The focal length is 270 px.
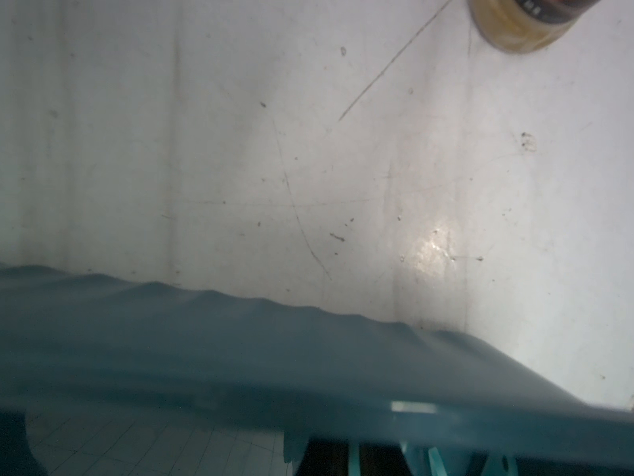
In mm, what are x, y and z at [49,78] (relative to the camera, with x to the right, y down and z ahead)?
(-74, -42, 84)

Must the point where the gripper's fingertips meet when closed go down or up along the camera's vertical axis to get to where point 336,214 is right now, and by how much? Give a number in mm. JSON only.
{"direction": "up", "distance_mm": 58}

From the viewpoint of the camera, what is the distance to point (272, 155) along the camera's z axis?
0.087m

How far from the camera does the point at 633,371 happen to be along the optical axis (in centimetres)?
10.0

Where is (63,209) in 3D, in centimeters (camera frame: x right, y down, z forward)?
(-7.5, -0.8, 8.9)

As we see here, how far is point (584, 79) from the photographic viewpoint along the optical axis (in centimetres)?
8.4

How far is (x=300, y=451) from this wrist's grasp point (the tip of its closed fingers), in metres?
0.027

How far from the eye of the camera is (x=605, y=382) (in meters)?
0.101

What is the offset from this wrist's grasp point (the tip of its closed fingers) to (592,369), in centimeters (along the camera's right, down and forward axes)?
(10.5, 0.1, 0.5)

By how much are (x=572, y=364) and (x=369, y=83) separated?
0.131 meters

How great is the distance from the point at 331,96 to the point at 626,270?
13.2 cm

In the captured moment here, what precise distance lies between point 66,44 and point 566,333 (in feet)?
0.628

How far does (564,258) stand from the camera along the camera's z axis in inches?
3.65

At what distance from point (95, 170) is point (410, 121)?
0.322 ft

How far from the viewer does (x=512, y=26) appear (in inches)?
2.85

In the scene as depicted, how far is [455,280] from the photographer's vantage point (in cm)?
9.4

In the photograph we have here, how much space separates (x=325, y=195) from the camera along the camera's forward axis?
0.293ft

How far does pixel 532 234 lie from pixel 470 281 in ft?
0.094

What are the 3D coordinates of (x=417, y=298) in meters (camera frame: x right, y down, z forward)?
(0.037, 0.021, 0.095)

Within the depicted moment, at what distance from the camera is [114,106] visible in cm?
8.5

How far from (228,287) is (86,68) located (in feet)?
0.233

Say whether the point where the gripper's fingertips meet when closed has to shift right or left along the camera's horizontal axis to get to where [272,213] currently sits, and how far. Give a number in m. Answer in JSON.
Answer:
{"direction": "left", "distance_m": 0.025}
